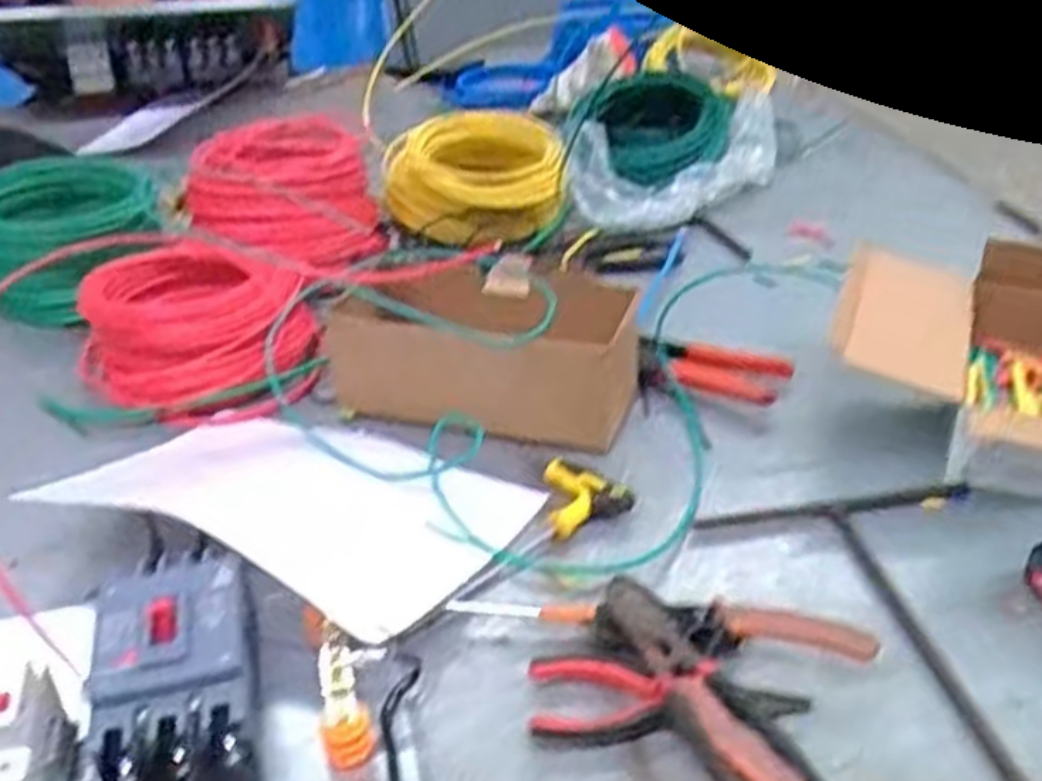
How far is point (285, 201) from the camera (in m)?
1.03
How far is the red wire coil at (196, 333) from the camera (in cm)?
89.5
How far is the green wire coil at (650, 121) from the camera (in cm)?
119.6
